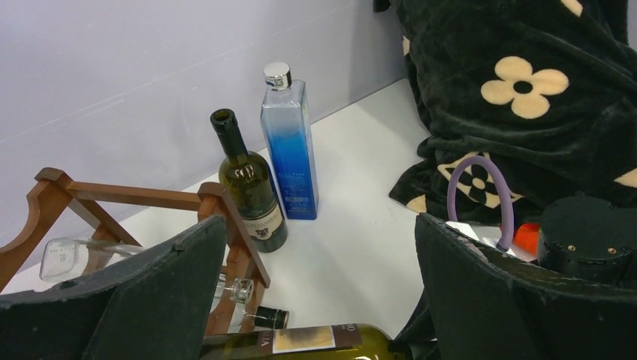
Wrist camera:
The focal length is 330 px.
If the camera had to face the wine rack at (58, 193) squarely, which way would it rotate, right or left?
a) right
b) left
b
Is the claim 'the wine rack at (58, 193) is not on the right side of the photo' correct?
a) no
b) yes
b
